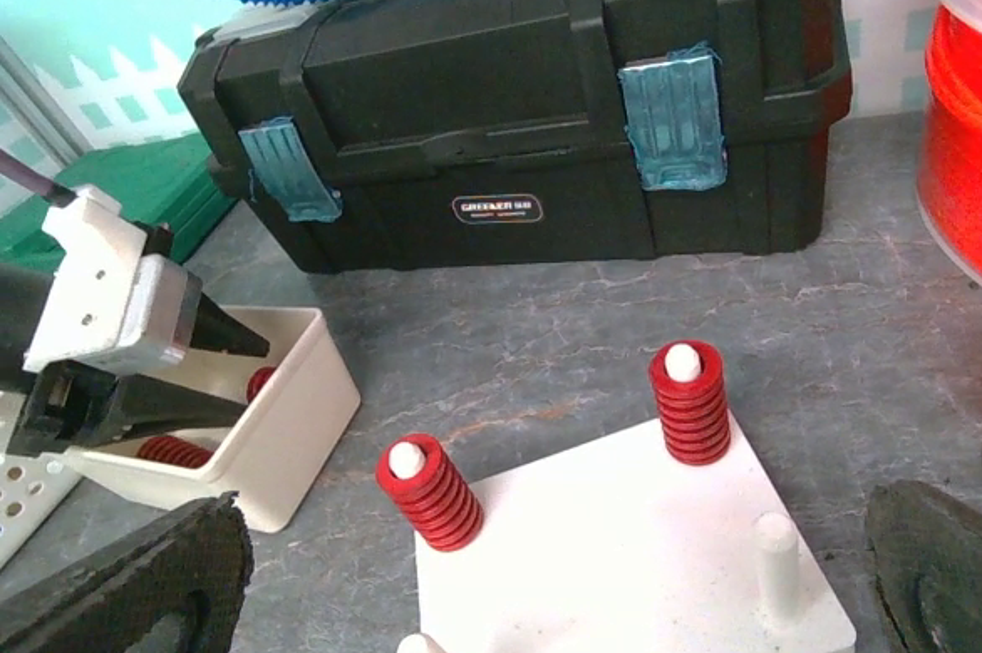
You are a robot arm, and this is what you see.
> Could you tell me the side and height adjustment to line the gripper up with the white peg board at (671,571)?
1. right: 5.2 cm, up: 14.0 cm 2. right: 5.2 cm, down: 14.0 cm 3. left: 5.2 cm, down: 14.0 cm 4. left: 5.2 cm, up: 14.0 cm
2
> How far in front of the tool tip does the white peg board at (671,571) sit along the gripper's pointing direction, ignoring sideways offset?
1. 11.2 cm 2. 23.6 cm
1
